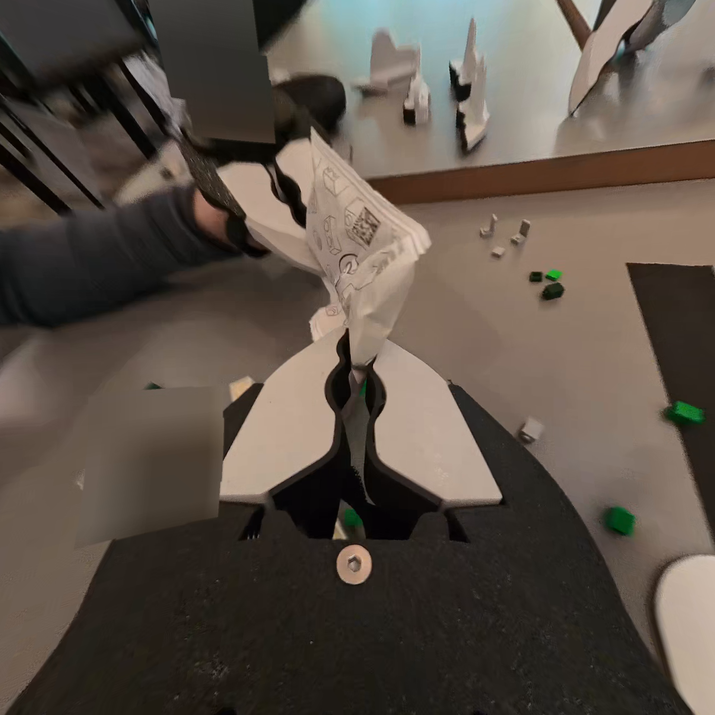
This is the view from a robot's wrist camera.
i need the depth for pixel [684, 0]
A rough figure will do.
25 cm.
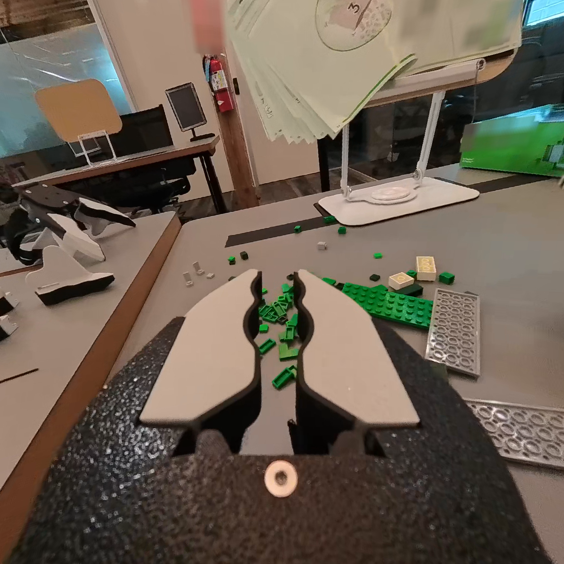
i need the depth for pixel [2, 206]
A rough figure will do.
363 cm.
